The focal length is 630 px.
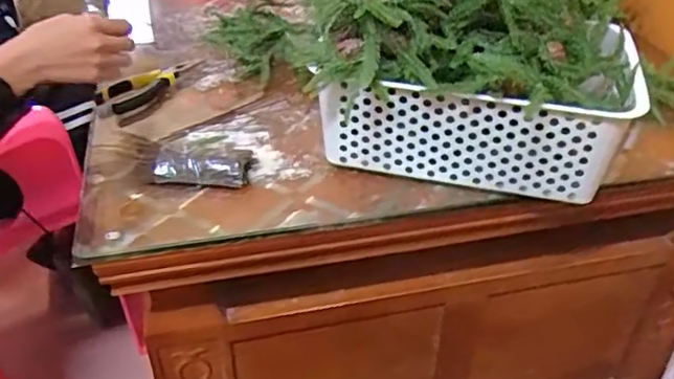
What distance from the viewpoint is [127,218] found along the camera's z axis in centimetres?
61.3

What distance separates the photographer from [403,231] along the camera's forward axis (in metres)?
0.635

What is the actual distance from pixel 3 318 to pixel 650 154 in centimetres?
128.9

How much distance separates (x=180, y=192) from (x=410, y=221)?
9.20 inches

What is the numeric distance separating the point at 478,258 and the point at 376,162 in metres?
0.175

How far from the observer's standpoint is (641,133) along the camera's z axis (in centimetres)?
75.7

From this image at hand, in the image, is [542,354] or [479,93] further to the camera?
[542,354]

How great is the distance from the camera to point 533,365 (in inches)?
34.90

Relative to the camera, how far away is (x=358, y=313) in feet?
2.389

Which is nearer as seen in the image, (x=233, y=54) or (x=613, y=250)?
(x=613, y=250)

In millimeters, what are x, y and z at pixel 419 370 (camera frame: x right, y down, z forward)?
(108, 238, 830)

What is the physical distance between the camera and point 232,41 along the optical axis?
883mm

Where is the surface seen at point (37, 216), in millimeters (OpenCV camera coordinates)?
(-439, 39, 922)

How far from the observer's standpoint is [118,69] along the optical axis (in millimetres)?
708

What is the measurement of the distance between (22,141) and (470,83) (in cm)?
58.3

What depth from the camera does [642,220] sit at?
748 mm

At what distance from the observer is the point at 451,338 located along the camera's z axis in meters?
0.809

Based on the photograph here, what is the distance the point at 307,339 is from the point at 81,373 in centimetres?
74.5

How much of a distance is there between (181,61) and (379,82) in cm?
40.4

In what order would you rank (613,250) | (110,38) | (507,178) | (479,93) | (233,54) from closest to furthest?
(479,93) < (507,178) < (110,38) < (613,250) < (233,54)

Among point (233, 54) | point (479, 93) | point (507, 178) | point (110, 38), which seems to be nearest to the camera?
point (479, 93)

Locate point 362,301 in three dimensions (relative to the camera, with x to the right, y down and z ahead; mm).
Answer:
(29, 127, 718)

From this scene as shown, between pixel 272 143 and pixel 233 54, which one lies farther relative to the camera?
pixel 233 54
